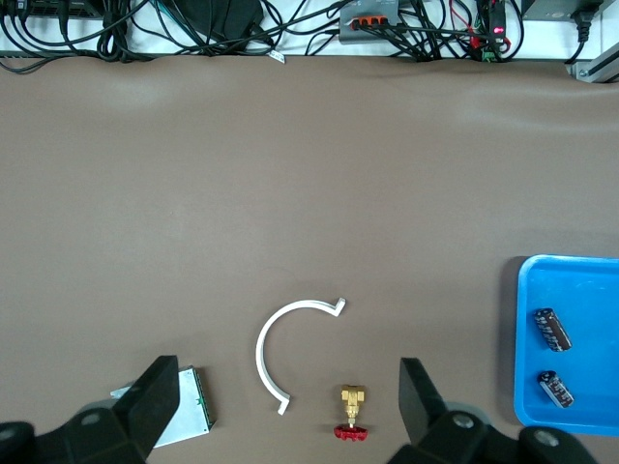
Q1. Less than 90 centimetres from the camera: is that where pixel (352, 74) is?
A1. yes

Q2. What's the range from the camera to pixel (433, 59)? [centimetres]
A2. 62.5

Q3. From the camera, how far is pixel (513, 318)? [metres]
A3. 0.593

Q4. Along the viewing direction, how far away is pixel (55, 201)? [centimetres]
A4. 61.8

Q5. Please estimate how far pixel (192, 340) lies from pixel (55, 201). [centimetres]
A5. 32.6

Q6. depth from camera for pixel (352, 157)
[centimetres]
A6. 61.5

